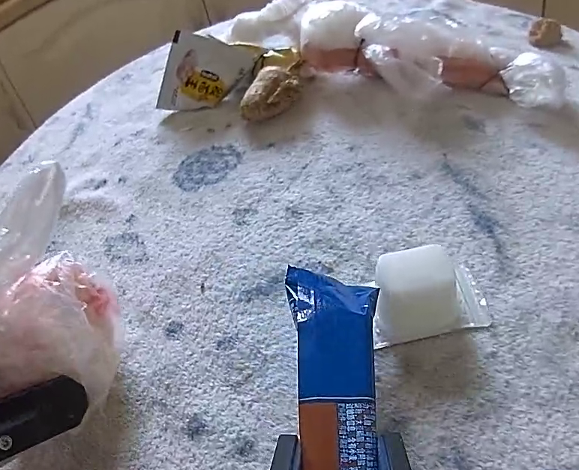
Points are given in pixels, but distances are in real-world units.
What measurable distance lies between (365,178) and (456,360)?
100 millimetres

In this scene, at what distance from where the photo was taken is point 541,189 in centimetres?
18.7

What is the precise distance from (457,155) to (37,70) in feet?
2.952

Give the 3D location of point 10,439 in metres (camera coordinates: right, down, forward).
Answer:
(-0.082, 0.053, 0.106)

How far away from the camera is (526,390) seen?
12.8 cm

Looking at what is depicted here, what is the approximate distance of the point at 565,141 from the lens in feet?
0.685

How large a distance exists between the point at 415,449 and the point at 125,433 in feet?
0.333

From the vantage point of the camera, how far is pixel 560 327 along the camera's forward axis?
0.140 m

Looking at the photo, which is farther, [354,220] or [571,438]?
[354,220]

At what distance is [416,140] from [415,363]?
12.5cm

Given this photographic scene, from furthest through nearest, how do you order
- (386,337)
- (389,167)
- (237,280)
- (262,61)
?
(262,61), (389,167), (237,280), (386,337)

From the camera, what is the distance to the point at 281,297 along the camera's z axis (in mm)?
175

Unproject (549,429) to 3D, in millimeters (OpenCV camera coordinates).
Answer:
(80, 57, 117)

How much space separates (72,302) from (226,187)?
11.2 centimetres

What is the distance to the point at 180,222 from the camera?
0.220 meters

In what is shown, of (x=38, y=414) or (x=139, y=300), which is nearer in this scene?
(x=38, y=414)

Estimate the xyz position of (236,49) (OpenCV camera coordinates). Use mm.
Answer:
(-36, -122, 284)

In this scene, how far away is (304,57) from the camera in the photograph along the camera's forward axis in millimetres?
274

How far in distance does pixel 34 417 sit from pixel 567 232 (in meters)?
0.207

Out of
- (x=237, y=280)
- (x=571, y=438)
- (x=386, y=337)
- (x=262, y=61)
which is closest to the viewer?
(x=571, y=438)

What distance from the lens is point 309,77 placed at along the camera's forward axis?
0.965 ft

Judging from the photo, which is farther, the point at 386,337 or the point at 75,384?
the point at 386,337

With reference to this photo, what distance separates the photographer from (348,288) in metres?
0.124
